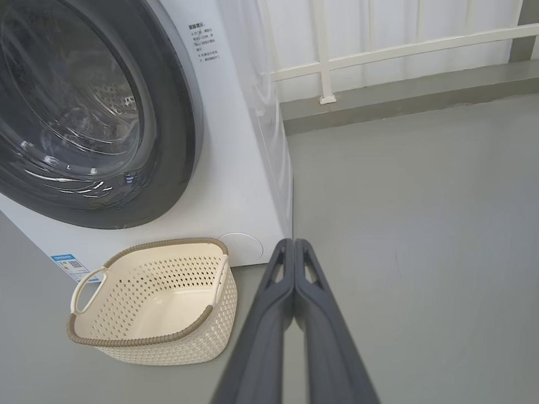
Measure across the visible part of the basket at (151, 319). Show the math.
Actual size ≈ 23.5 cm
Edges: (151, 243), (151, 365)
Size in the image = 365 - 243 = 122 px
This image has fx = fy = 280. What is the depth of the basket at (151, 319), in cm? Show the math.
Depth = focal length · actual size / size in the image = 280 · 23.5 / 122 = 53.9 cm
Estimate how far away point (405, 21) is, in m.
1.042
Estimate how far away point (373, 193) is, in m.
0.763
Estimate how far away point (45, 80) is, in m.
0.424
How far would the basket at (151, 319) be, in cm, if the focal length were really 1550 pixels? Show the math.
Depth = focal length · actual size / size in the image = 1550 · 23.5 / 122 = 298.6 cm
